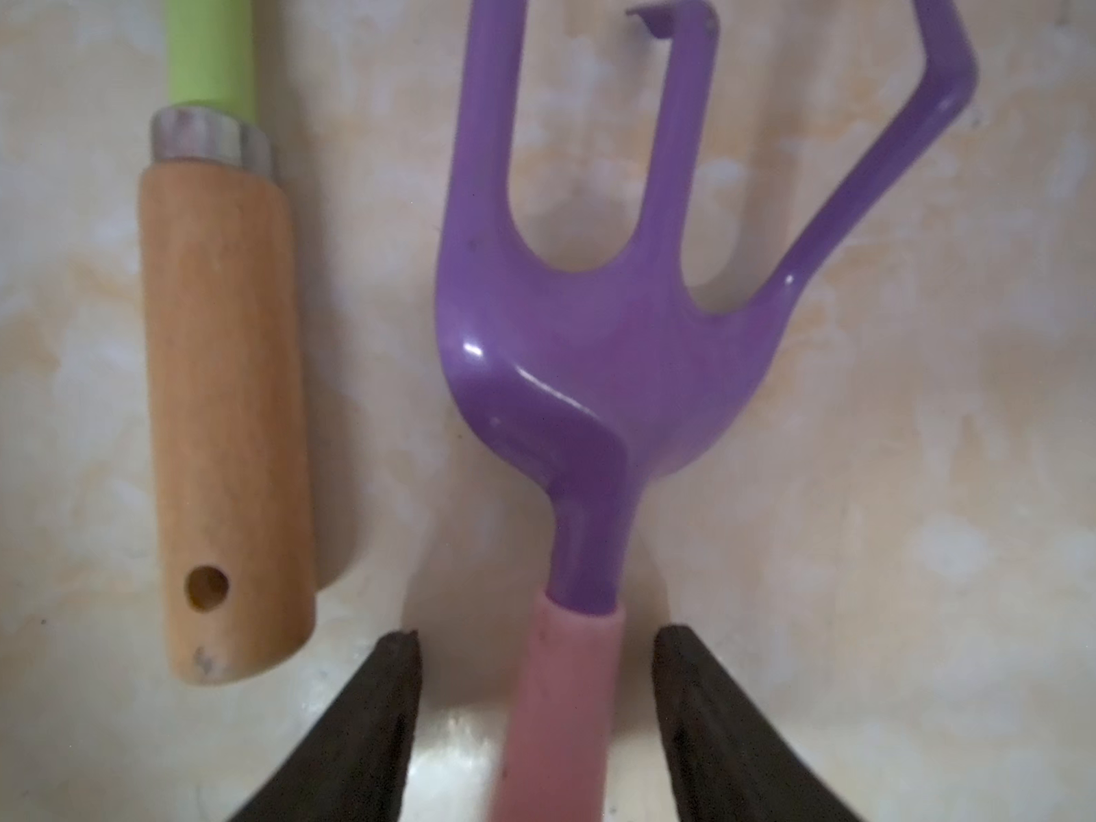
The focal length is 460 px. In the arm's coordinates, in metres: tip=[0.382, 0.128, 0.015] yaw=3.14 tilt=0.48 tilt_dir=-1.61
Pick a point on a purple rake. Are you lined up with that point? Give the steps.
Purple rake: at (588, 356)
Going straight down, the gripper lands at: (535, 666)
Gap right in the picture ≈ 0.008 m
Gap up in the picture ≈ 0.057 m
Picture right, in the arm's axes = (cos(yaw), sin(yaw)) = (cos(3.14), sin(3.14)) = (-1.000, 0.002)
Picture up, in the arm's axes = (-sin(yaw), cos(yaw)) = (-0.002, -1.000)
Move = gap right × picture right + gap up × picture up = 0.008 × (-1.000, 0.002) + 0.057 × (-0.002, -1.000) = (-0.008, -0.057) m
Goal = tip + move = (0.382, 0.128) + (-0.008, -0.057) = (0.374, 0.071) m
Distance to move = √((-0.008)² + (-0.057)²) = 0.058 m
Lined up (within 0.02 m)? 0.058 ≥ 0.02, so no
